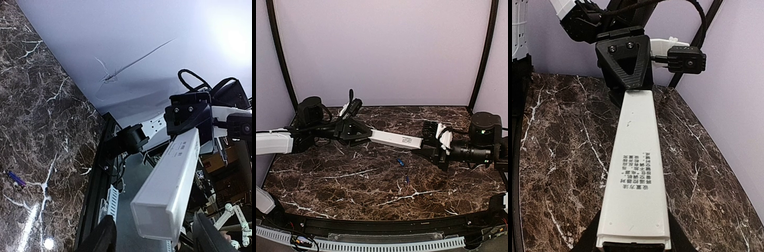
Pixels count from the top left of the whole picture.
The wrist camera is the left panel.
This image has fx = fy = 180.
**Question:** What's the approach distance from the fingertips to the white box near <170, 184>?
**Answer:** Approx. 1.9 centimetres.

